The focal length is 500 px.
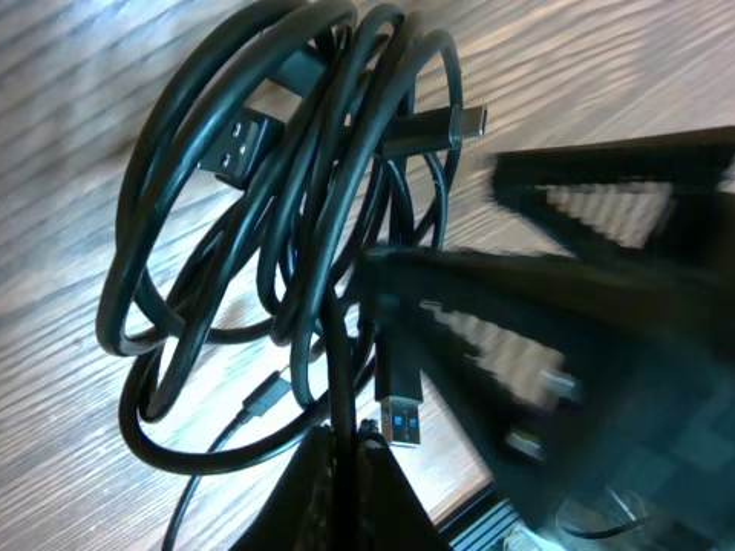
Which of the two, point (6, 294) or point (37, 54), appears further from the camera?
point (6, 294)

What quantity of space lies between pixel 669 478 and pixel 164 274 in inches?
7.42

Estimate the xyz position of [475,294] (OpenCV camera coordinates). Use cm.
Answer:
(2.3, 0.4, 10.7)

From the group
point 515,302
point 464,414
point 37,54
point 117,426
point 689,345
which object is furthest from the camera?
point 117,426

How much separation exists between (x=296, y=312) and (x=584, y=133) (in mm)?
259

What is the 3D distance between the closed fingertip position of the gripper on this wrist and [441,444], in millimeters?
308

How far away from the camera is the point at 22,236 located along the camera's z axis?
175 mm

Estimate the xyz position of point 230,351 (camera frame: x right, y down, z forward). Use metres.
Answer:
(-0.068, 0.038, 0.245)

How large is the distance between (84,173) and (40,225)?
25 millimetres

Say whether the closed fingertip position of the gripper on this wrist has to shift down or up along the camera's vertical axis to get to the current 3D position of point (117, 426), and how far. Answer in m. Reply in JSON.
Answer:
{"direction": "down", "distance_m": 0.037}

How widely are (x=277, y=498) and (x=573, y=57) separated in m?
0.287

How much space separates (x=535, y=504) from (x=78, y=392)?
19.3cm

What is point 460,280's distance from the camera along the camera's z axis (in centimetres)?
10.9

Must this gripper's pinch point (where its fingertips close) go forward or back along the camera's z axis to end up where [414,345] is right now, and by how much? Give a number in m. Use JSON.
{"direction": "forward", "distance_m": 0.036}

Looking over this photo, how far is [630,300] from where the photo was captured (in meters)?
0.084

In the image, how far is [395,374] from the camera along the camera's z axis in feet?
0.452

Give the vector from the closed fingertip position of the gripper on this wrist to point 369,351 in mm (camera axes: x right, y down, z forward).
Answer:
(4, -12, 50)

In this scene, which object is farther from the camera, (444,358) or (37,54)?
(37,54)

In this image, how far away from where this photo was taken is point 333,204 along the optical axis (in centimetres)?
10.8

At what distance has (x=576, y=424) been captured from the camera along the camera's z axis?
3.74 inches

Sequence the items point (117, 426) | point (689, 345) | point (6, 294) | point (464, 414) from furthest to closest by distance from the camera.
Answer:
point (117, 426) → point (6, 294) → point (464, 414) → point (689, 345)

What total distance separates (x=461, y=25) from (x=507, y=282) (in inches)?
6.96

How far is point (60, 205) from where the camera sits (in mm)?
178

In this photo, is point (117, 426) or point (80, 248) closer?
point (80, 248)

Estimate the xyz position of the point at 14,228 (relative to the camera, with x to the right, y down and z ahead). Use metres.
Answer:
(-0.127, -0.017, 0.173)

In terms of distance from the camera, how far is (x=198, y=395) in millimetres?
247

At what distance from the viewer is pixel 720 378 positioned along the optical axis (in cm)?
7.9
